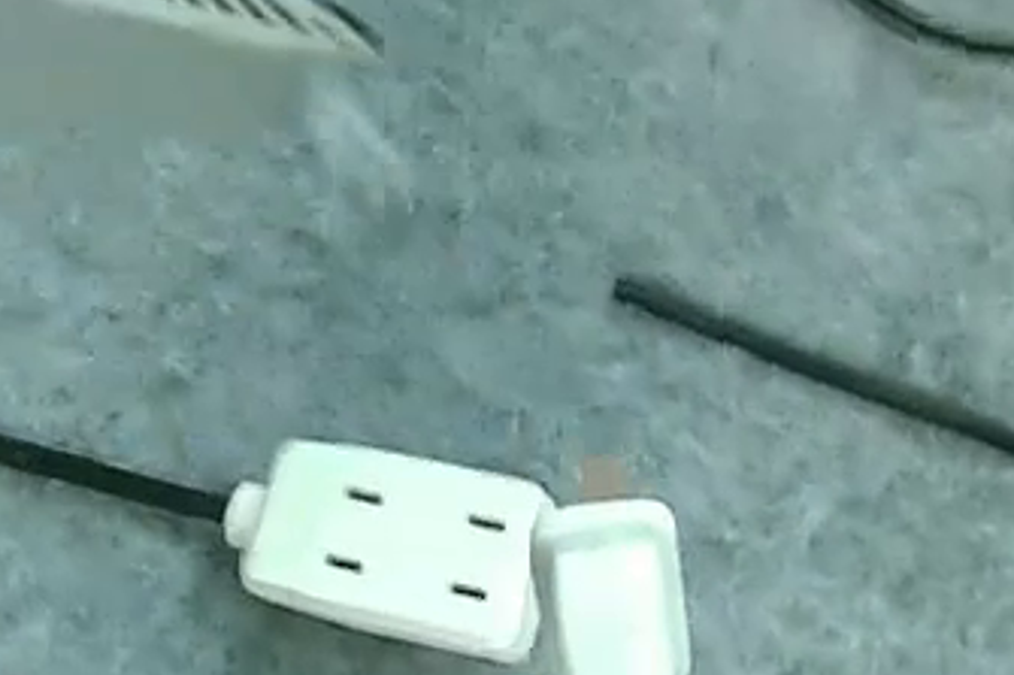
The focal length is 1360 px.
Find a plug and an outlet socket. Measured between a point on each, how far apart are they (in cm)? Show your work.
Plug: pixel (615, 588), depth ≈ 13.1 cm
Outlet socket: pixel (388, 549), depth ≈ 22.7 cm
Gap across the image ≈ 4.4 cm
Depth gap = 22.7 − 13.1 = 9.6 cm
Total distance = √(gap across the image² + depth gap²) = √(4.4² + 9.6²) = 10.6 cm
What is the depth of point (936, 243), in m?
0.262
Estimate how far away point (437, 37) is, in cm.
26.8
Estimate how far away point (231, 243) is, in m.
0.257
